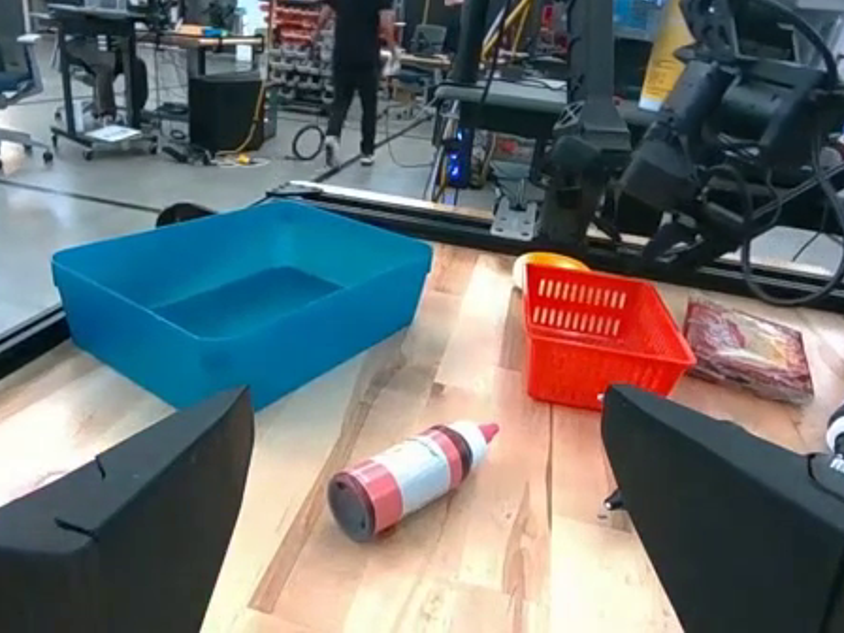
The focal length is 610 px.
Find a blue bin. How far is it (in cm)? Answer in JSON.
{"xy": [217, 302], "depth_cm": 54.2}
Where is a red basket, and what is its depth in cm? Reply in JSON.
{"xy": [590, 300], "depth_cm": 53.8}
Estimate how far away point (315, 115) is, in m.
5.65
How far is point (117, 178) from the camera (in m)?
3.85
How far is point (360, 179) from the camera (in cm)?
415.8
